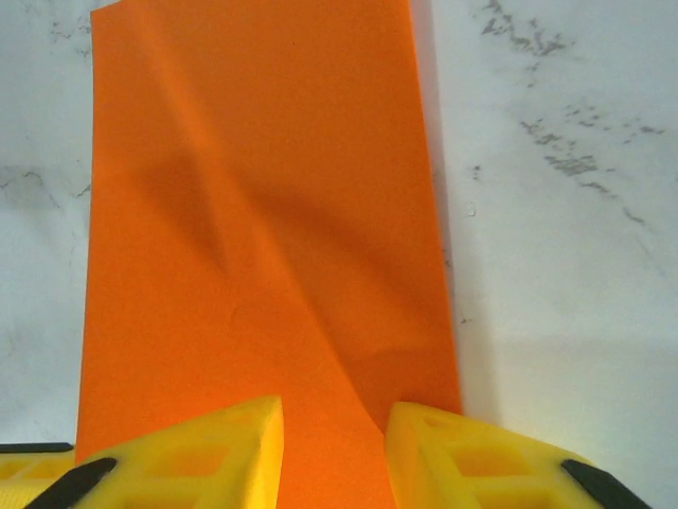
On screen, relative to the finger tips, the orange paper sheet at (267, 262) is higher.
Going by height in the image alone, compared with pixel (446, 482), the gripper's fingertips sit higher.
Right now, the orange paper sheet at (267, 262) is 40 millimeters from the gripper tips.
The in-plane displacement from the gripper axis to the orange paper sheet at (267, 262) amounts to 18 millimeters left and 28 millimeters up.
